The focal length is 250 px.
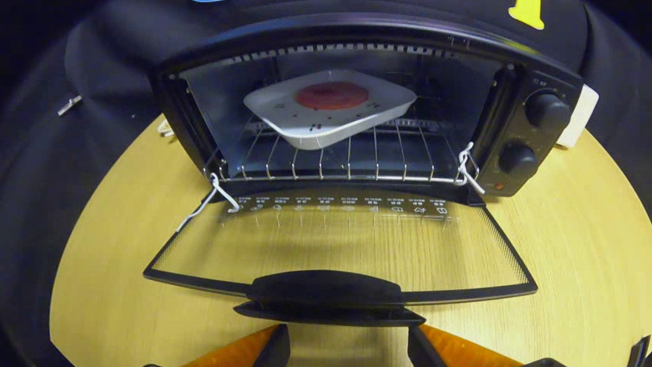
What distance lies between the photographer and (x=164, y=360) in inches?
5.68

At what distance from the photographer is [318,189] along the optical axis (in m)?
0.262

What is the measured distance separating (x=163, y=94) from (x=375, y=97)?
7.87 inches

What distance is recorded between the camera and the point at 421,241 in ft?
0.701

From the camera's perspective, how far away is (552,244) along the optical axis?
0.186 meters

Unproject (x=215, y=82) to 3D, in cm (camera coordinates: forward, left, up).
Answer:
(21.2, 10.8, 11.8)

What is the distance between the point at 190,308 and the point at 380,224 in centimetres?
20.8

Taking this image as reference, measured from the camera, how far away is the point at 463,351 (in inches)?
3.14

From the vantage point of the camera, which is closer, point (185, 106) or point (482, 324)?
point (482, 324)

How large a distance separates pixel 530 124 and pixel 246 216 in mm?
288

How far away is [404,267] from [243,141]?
0.228 m

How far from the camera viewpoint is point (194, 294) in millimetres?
197

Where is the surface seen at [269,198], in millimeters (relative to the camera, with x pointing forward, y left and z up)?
(272, 62, -17)

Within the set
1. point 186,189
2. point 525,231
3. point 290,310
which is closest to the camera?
point 290,310

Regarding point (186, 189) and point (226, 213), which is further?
point (186, 189)

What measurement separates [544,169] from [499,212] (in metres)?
0.160

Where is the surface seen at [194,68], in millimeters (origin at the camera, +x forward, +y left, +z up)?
(157, 102, 107)

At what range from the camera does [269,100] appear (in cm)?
25.5

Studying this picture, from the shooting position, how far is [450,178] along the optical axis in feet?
0.701

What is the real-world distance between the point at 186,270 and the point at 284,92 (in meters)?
0.237

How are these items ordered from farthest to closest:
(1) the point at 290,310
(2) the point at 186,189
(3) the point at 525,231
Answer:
(2) the point at 186,189
(3) the point at 525,231
(1) the point at 290,310

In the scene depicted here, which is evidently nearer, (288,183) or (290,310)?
(290,310)

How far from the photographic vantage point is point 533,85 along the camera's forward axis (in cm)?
12.6
